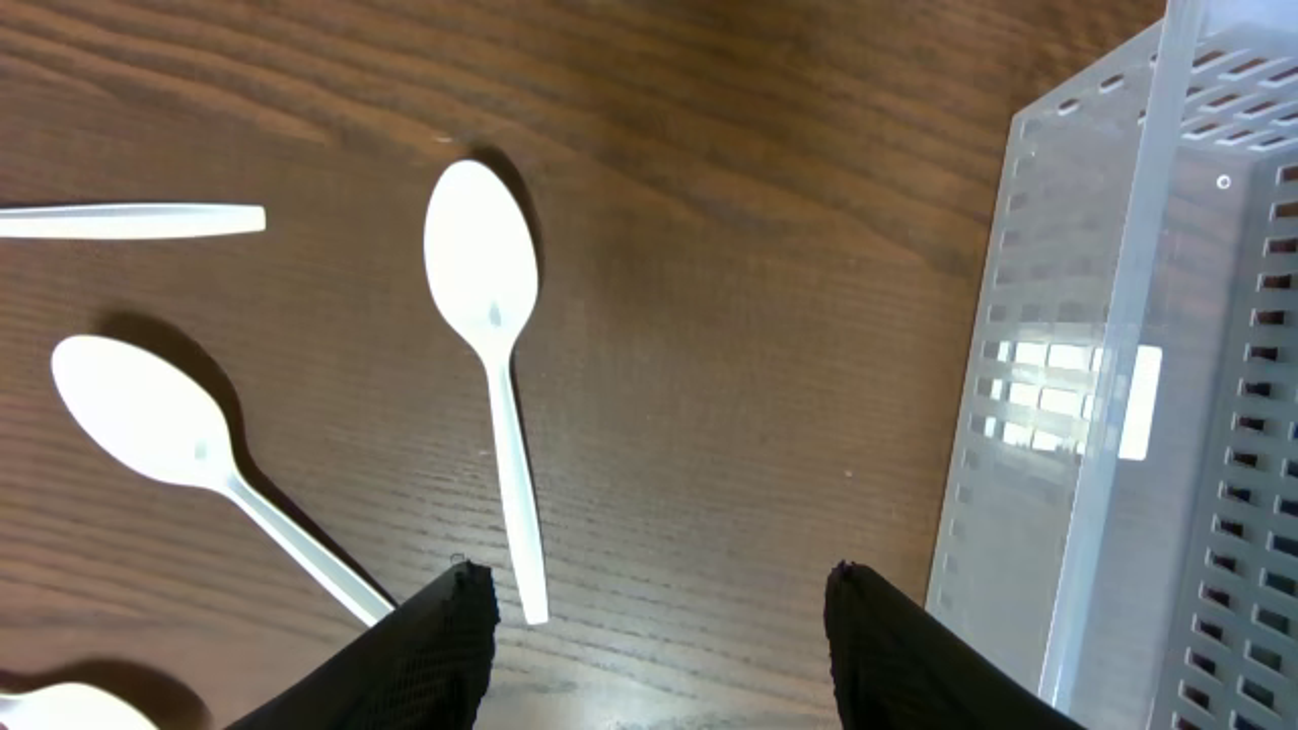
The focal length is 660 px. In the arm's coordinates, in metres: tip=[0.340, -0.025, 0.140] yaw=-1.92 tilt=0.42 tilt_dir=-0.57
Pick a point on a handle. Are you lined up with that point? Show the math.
Handle: pixel (512, 455)
Going straight down, the gripper lands at: (613, 436)
Error right in the picture ≈ -0.038 m
Error up in the picture ≈ -0.007 m
Picture right, in the arm's axes = (cos(yaw), sin(yaw)) = (cos(-1.92), sin(-1.92)) = (-0.342, -0.940)
Picture up, in the arm's axes = (-sin(yaw), cos(yaw)) = (0.940, -0.342)
Move = error right * picture right + error up * picture up = -0.038 * (-0.342, -0.940) + (-0.007) * (0.940, -0.342) = (0.006, 0.038) m
Goal = tip + move = (0.340, -0.025) + (0.006, 0.038) = (0.346, 0.013) m
Distance to move = sqrt(0.006^2 + 0.038^2) = 0.038 m
Lined up (within 0.02 m)? 0.038 >= 0.02, so no
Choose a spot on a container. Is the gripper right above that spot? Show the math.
Container: pixel (1116, 576)
Going straight down, the gripper lands at: (613, 436)
Error right in the picture ≈ 0.204 m
Error up in the picture ≈ -0.060 m
Picture right, in the arm's axes = (cos(yaw), sin(yaw)) = (cos(-1.92), sin(-1.92)) = (-0.342, -0.940)
Picture up, in the arm's axes = (-sin(yaw), cos(yaw)) = (0.940, -0.342)
Move = error right * picture right + error up * picture up = 0.204 * (-0.342, -0.940) + (-0.060) * (0.940, -0.342) = (-0.126, -0.171) m
Goal = tip + move = (0.340, -0.025) + (-0.126, -0.171) = (0.214, -0.196) m
Distance to move = sqrt((-0.126)^2 + (-0.171)^2) = 0.212 m
Lined up (within 0.02 m)? 0.212 >= 0.02, so no
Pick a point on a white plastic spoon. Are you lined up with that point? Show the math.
White plastic spoon: pixel (74, 698)
Going straight down, the gripper lands at: (613, 436)
Error right in the picture ≈ -0.194 m
Error up in the picture ≈ -0.094 m
Picture right, in the arm's axes = (cos(yaw), sin(yaw)) = (cos(-1.92), sin(-1.92)) = (-0.342, -0.940)
Picture up, in the arm's axes = (-sin(yaw), cos(yaw)) = (0.940, -0.342)
Move = error right * picture right + error up * picture up = -0.194 * (-0.342, -0.940) + (-0.094) * (0.940, -0.342) = (-0.022, 0.215) m
Goal = tip + move = (0.340, -0.025) + (-0.022, 0.215) = (0.318, 0.190) m
Distance to move = sqrt((-0.022)^2 + 0.215^2) = 0.216 m
Lined up (within 0.02 m)? 0.216 >= 0.02, so no
